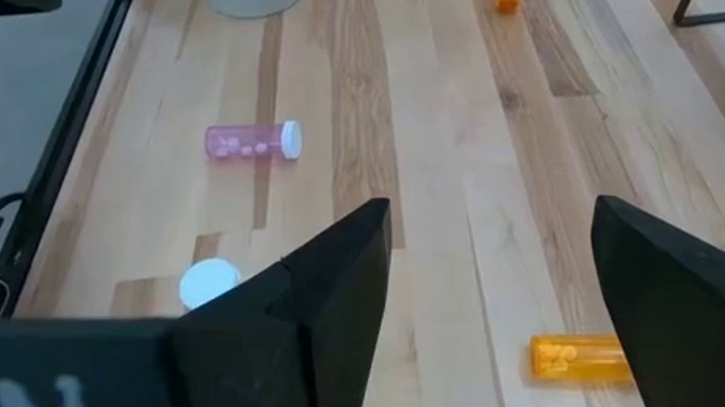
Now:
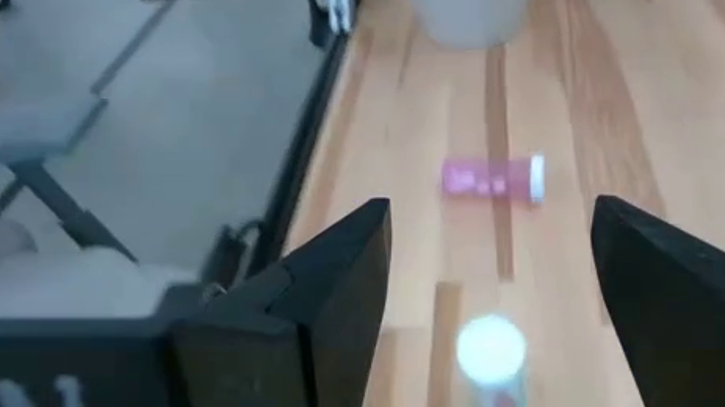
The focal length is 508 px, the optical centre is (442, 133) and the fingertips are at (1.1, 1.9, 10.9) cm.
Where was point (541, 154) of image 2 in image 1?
[296, 118]
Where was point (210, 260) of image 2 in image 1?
out of view
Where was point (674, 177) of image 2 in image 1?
[409, 132]
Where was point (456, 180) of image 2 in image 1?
[222, 145]
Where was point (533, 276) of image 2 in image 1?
[282, 223]
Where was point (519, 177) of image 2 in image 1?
[277, 140]
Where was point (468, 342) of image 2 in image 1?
[188, 278]
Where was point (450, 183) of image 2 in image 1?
[216, 148]
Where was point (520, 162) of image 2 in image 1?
[280, 126]
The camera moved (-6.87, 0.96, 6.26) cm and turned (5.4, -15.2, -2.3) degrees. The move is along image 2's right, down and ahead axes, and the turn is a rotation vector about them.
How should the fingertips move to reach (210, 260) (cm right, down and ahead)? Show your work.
Same point in image 1: out of view, so can't triangulate
Depth by eye ≈ 27.0 cm
Right of the camera ≈ -12.5 cm
Down from the camera ≈ 6.8 cm
From the fingertips = (right, down, depth) − fingertips = (-12.5, 6.8, 27.0) − (1.1, 1.9, 10.9) = (-13.6, 4.9, 16.1) cm
Between the fingers? no
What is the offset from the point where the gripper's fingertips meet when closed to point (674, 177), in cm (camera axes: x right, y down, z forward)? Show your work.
Same point in image 1: (409, 132)
Lens distortion: small
Corrected for the turn = (409, 132) rotated by (-5.4, 15.2, 2.3) degrees = (544, 182)
Shift in x = 544 − 674 = -130 px
Pixels from centre = 544 − 442 = 102 px
Depth = (focal length × move right − pixels from centre × move ahead) / shift = (508 × (-6.87) − 102 × 6.26) / (-130) = (-3489.96 − 638.52) / (-130) = -4128.48 / (-130) = 31.8 cm
Right of the camera = (x − centre x) × depth / focal length = (674 − 442) × 31.8 / 508 = 14.5 cm
Down from the camera = (y − centre y) × depth / focal length = (177 − 133) × 31.8 / 508 = 2.8 cm
From the fingertips = (right, down, depth) − fingertips = (14.5, 2.8, 31.8) − (1.1, 1.9, 10.9) = (13.4, 0.9, 20.9) cm
Between the fingers? no
